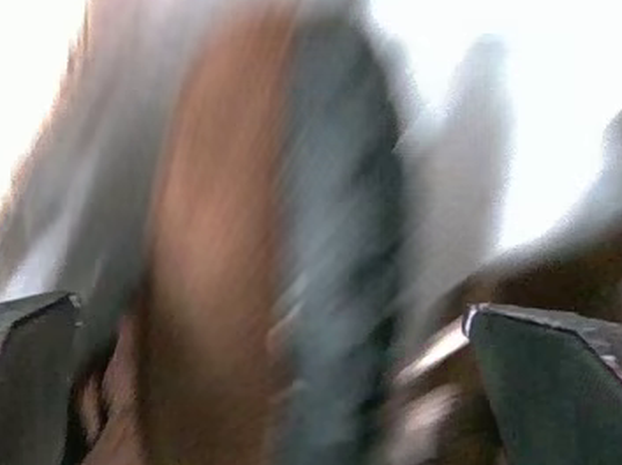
Q: Distance of the spot at pixel (x=50, y=337) relative to the spot at pixel (x=496, y=319)?
Options: 126 mm | 60 mm
A: 60 mm
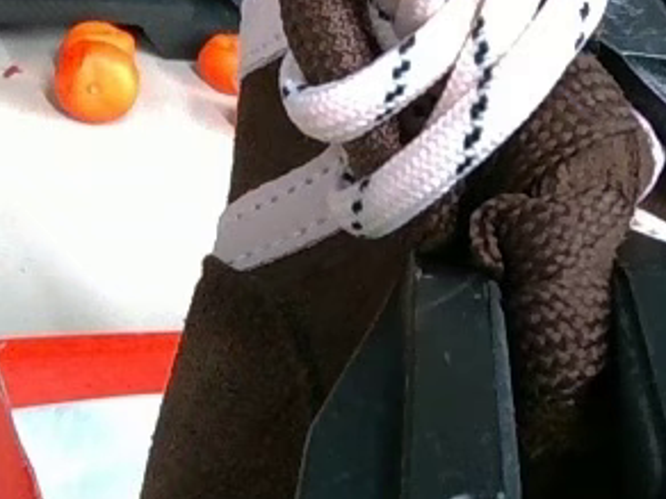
Q: Distance of the spot at pixel (x=320, y=1) relative to the spot at pixel (x=546, y=274)?
Options: 8 mm | 13 mm | 35 mm | 22 mm
A: 35 mm
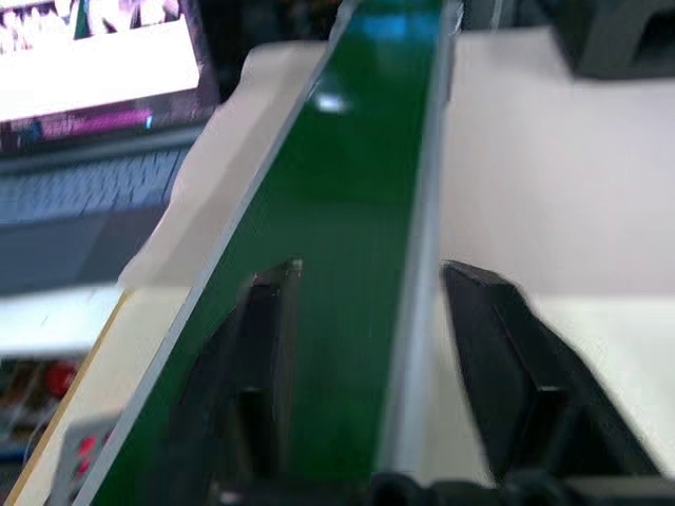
Q: Distance of the spot at pixel (x=164, y=303) relative to the spot at pixel (x=204, y=272)?
Options: 234 mm | 111 mm | 161 mm | 76 mm
A: 76 mm
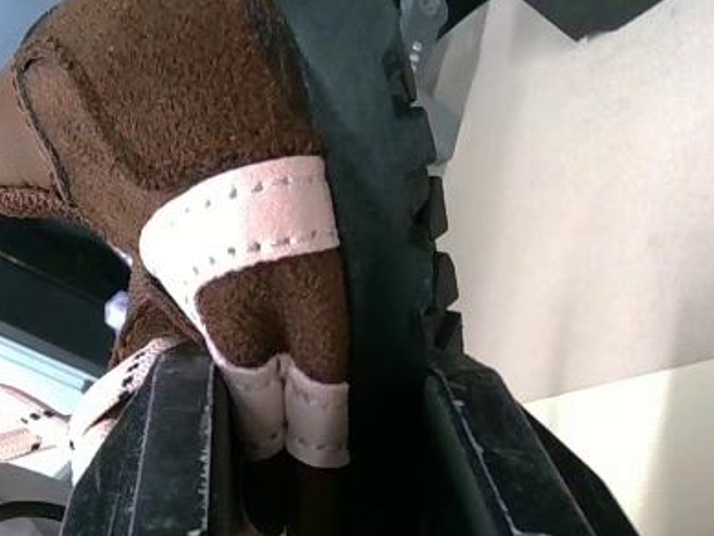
Q: Distance of the spot at pixel (x=399, y=153) relative to the shoe at (x=211, y=96)?
Options: 11 mm | 24 mm | 5 mm
A: 24 mm
